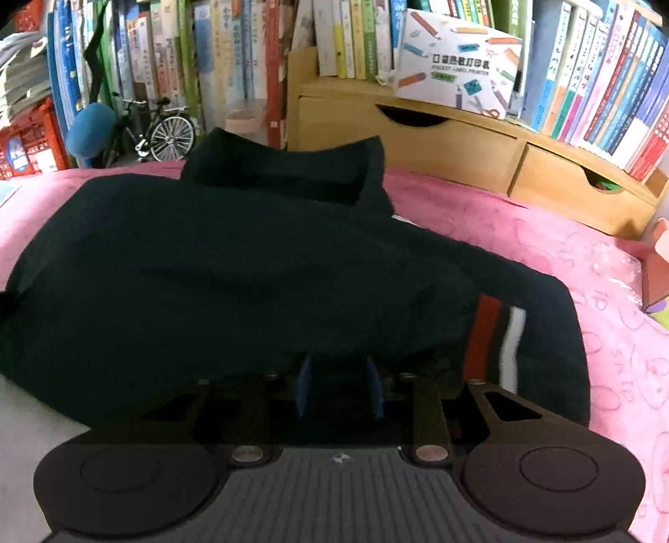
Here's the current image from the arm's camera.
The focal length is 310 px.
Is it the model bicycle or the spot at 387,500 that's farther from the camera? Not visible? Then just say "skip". From the camera's viewpoint, the farther of the model bicycle and the spot at 387,500 is the model bicycle.
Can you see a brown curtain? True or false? False
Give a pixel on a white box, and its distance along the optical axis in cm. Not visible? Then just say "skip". 455,67, 22 cm
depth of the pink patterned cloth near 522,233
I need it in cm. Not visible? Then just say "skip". The pink patterned cloth near 522,233 appears at a camera distance of 27 cm.
